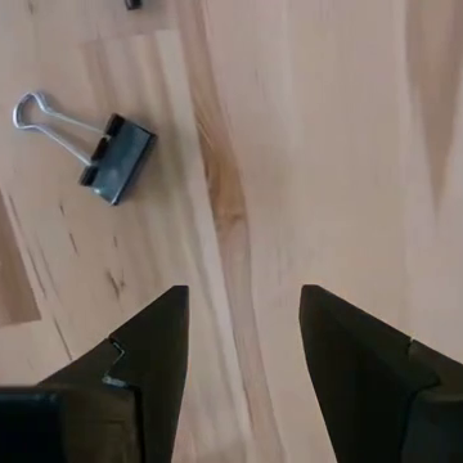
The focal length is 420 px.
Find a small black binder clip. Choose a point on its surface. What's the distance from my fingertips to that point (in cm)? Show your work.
Where the fingertips would meet: pixel (253, 308), depth ≈ 11.0 cm
Small black binder clip: pixel (116, 161), depth ≈ 17.0 cm
Ahead = object depth − fingertip depth = 17.0 − 11.0 = 6.0 cm
Right of the fingertips ≈ -5.0 cm
Down from the fingertips ≈ -4.9 cm
Straight-line distance = √(ahead² + right² + down²) = √(6.0² + (-5.0)² + (-4.9)²) = 9.2 cm
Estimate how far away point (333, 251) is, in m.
0.200
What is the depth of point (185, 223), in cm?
19.0
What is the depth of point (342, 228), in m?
0.197
